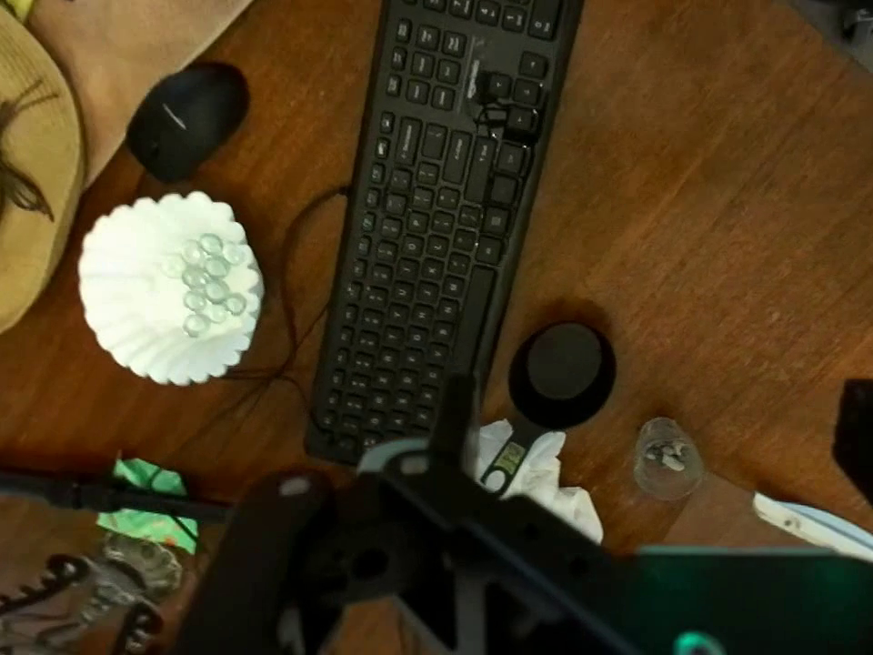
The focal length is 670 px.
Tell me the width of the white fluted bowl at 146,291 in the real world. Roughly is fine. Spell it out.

fourteen centimetres

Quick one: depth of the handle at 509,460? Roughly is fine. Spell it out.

fifty-three centimetres

